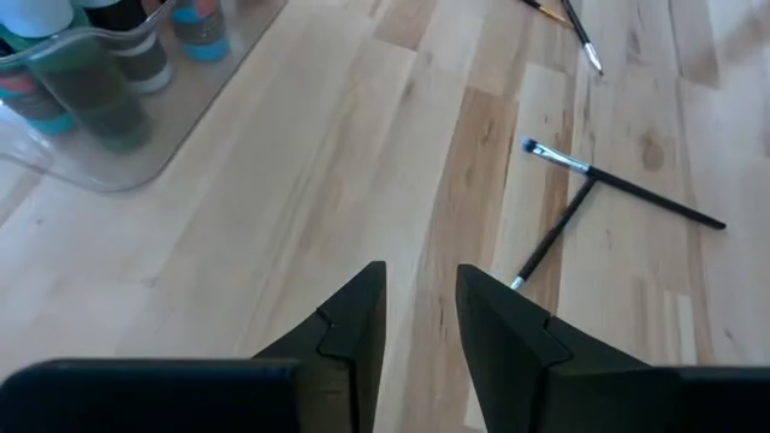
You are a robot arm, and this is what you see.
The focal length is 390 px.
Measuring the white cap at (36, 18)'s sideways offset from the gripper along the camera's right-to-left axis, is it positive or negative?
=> Positive
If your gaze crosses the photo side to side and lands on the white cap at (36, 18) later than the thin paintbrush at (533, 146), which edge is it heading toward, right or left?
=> Left
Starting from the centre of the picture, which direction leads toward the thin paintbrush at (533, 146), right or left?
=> Right
